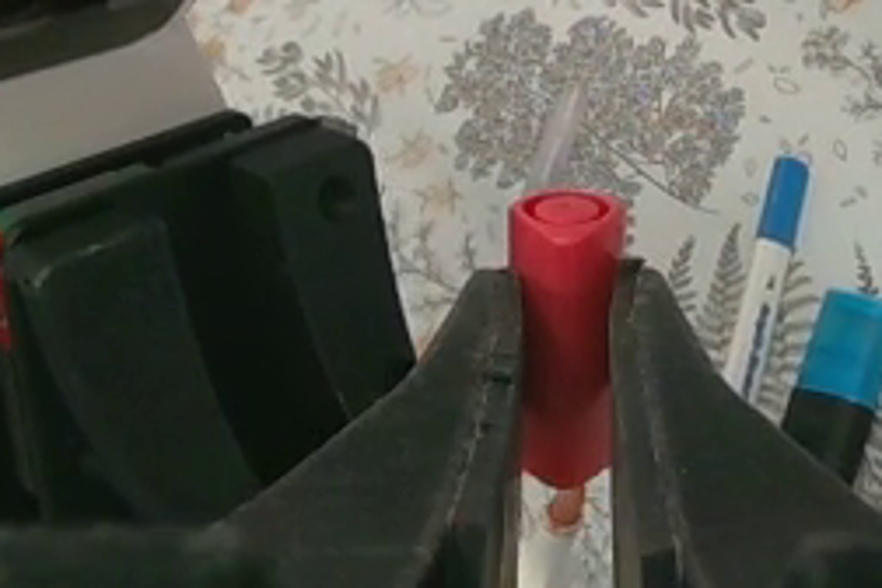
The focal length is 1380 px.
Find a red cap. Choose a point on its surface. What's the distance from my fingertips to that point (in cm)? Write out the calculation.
Where the fingertips would meet: pixel (572, 304), depth ≈ 14.9 cm
Red cap: pixel (565, 236), depth ≈ 14.4 cm
Forward = object depth - fingertip depth = 14.4 - 14.9 = -0.5 cm
Right of the fingertips ≈ -0.1 cm
Down from the fingertips ≈ -0.8 cm
Distance = √(forward² + right² + down²) = √((-0.5)² + (-0.1)² + (-0.8)²) = 0.9 cm
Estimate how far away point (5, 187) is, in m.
0.207
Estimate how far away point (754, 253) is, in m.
0.447
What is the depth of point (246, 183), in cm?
22.0
